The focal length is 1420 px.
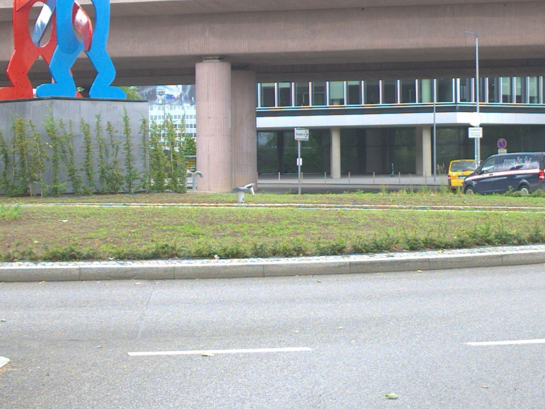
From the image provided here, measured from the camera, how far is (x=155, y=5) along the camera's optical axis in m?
77.8

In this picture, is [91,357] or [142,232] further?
[142,232]

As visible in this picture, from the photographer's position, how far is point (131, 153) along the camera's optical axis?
3553 cm

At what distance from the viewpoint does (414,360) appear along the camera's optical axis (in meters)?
11.5

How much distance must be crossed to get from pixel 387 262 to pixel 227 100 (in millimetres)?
60766

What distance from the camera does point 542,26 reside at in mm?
74652

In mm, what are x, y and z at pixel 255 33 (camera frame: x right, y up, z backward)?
(-981, 9429, -79117)

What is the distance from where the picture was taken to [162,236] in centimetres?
2228

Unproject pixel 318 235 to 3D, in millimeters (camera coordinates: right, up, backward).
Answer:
(735, -492, -22936)

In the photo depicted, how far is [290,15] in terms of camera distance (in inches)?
3089

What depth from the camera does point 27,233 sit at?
22.6m

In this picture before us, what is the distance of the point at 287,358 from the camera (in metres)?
11.6

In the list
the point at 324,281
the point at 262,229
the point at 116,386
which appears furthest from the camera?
the point at 262,229

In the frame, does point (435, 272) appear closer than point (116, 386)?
No

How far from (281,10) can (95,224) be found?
184ft

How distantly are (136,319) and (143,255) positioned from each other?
18.4ft

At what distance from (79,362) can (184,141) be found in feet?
82.3

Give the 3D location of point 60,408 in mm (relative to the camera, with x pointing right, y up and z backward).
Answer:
(-1345, -1284, -9061)

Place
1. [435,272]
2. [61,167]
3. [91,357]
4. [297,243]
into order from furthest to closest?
[61,167] > [297,243] > [435,272] > [91,357]

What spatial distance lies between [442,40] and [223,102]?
41.9 feet

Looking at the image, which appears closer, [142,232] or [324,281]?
[324,281]

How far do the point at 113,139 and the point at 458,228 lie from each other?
41.6 feet

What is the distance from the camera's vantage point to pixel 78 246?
1998 centimetres
